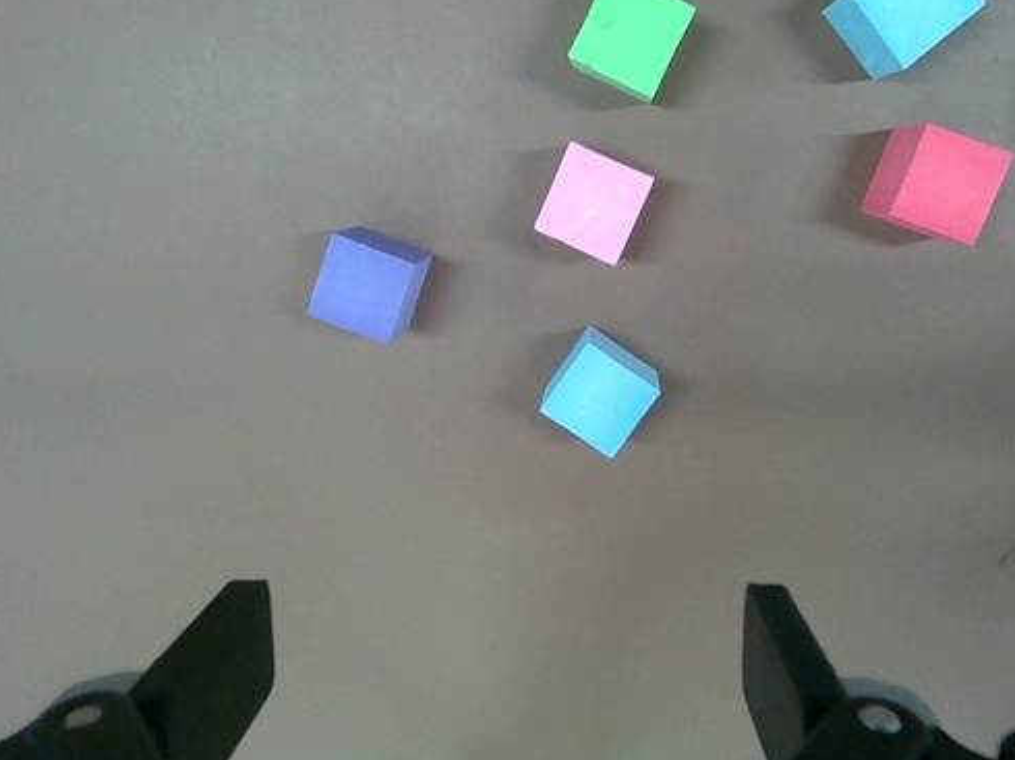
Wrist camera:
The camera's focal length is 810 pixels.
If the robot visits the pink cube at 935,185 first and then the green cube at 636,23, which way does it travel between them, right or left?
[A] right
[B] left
[B] left
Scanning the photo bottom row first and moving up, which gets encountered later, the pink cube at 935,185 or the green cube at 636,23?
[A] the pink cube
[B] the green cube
[B] the green cube
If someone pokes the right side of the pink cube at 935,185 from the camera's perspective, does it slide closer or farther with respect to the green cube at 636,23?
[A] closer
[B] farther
[A] closer
